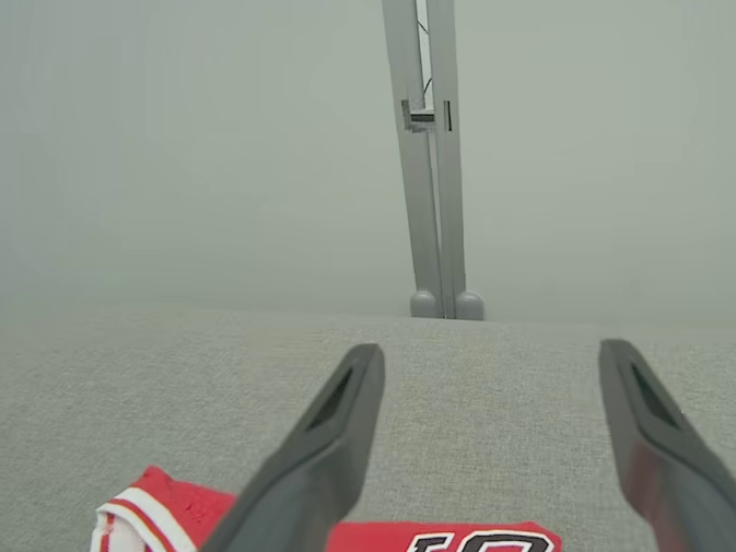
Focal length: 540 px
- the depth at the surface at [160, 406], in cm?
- About 40.7 cm.
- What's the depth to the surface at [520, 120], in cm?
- About 63.7 cm.
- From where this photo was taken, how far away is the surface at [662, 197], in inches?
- About 24.2 in.
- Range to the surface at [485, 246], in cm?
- About 72.6 cm.
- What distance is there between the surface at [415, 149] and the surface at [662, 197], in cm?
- About 31.4 cm.
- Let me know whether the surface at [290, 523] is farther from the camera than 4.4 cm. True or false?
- True.
